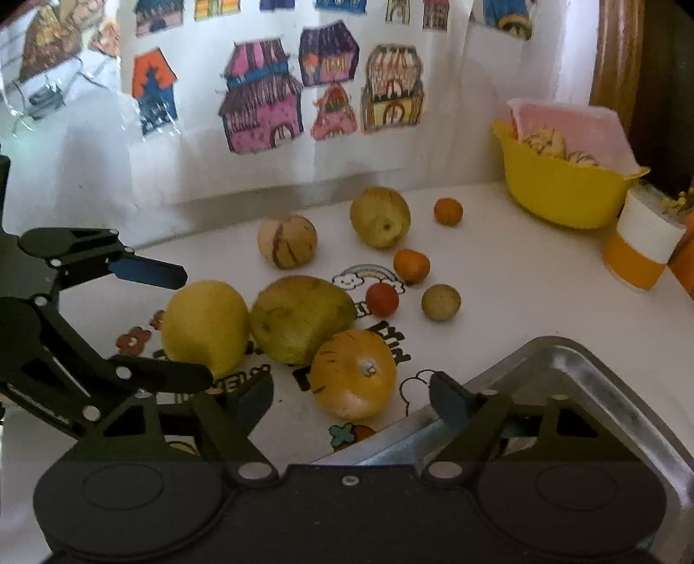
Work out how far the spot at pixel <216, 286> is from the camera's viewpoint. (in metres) 0.178
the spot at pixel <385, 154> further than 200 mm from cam yes
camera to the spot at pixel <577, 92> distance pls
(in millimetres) 334
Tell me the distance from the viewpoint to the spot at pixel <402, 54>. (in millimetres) 266
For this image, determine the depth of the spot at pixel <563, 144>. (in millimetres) 267
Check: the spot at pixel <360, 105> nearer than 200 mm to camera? no
